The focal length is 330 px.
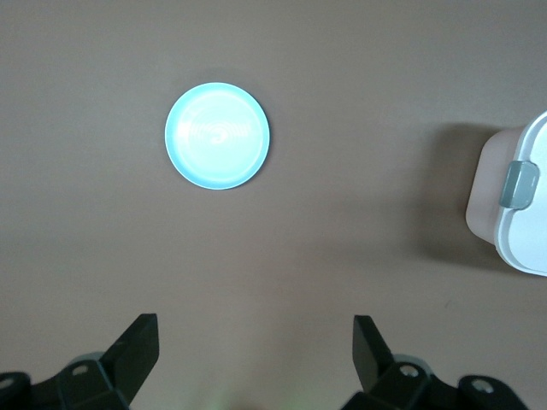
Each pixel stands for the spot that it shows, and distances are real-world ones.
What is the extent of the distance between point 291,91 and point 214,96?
0.444 feet

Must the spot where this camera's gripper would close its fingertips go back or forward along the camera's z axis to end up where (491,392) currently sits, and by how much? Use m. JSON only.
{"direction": "back", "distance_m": 0.072}

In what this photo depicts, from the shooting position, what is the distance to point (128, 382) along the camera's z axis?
0.12 m

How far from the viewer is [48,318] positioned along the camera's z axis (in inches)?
26.10

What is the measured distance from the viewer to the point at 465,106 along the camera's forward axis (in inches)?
22.81

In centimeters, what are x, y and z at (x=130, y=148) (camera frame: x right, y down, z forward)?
(-26.8, -11.1, 60.6)

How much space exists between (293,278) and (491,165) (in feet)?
1.28

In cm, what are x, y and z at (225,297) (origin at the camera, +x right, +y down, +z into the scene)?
(-10.0, 17.4, 64.6)

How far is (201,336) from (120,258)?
0.22 metres

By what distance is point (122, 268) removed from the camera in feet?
2.11

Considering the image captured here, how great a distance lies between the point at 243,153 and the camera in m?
0.60

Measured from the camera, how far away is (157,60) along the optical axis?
58.2cm

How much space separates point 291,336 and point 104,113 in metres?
0.55

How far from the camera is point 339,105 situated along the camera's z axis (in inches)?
23.04

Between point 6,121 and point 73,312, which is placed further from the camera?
point 73,312

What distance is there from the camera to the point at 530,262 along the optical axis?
462 mm

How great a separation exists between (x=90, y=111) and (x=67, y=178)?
0.434 ft

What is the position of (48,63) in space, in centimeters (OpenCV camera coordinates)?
(-40.8, -26.0, 58.7)

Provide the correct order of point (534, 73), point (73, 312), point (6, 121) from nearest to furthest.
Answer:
point (534, 73) < point (6, 121) < point (73, 312)

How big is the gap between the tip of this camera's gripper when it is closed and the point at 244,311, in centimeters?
50.7

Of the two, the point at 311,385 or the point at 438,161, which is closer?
the point at 438,161

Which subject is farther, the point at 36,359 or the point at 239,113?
the point at 36,359

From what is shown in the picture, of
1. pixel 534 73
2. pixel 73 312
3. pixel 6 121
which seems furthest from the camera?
pixel 73 312

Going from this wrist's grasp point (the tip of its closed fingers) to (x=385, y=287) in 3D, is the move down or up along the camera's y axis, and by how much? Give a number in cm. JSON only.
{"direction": "down", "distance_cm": 8.9}

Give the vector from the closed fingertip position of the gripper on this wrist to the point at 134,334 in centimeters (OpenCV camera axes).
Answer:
(-4.5, -1.3, -3.6)

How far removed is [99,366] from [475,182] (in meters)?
0.63

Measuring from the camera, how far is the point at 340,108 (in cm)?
58.6
